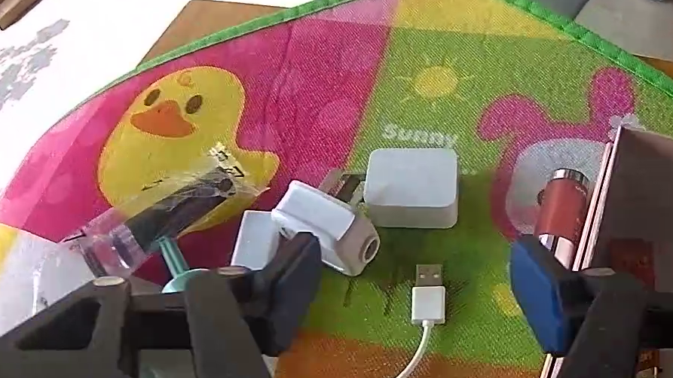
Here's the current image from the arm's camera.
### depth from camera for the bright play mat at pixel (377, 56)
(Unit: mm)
349

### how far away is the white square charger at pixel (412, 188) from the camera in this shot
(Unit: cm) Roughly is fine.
26

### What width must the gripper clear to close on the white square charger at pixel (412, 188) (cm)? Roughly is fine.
4

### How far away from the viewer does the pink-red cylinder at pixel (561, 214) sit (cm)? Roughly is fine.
25

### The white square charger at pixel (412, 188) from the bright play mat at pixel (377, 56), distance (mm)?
115

